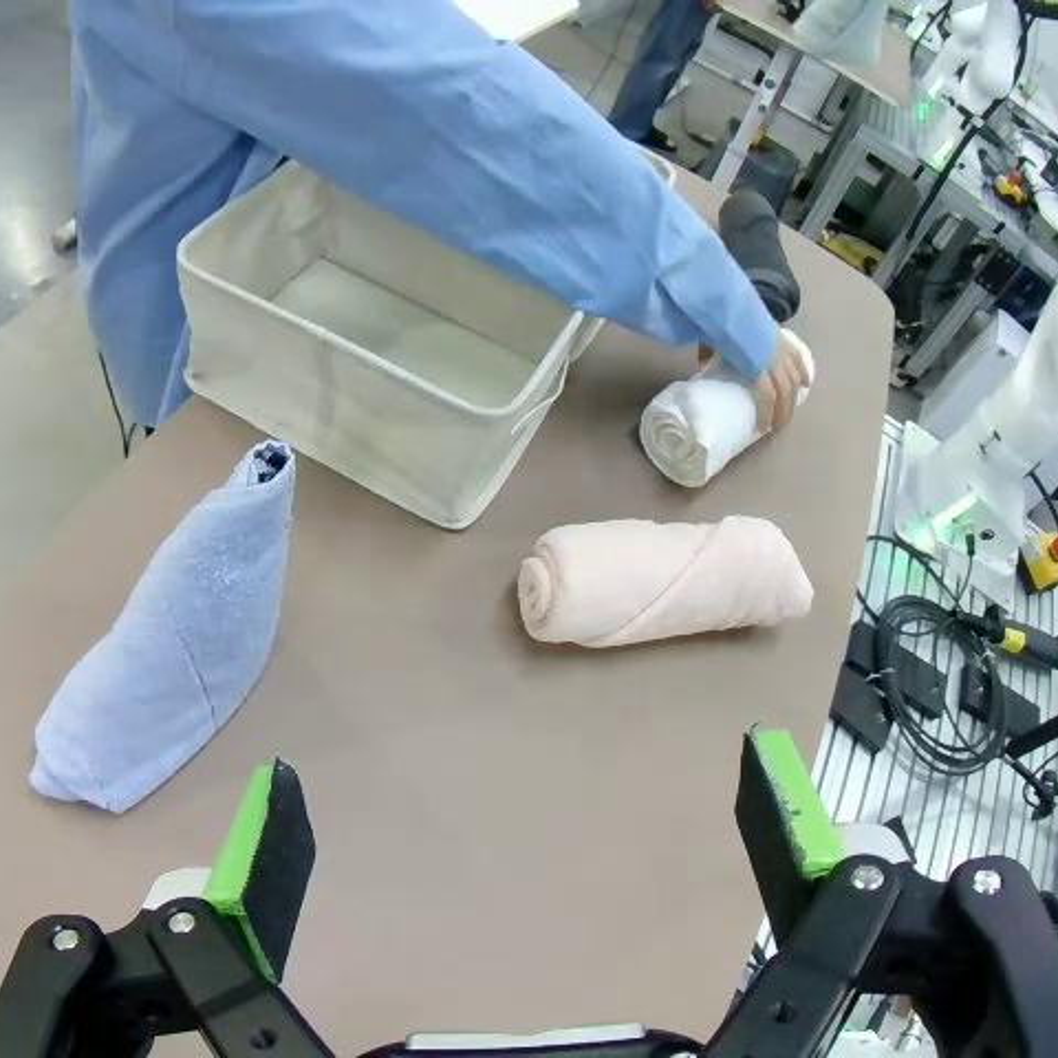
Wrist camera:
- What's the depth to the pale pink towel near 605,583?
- ~54.1 centimeters
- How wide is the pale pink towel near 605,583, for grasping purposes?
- ~8.3 centimeters
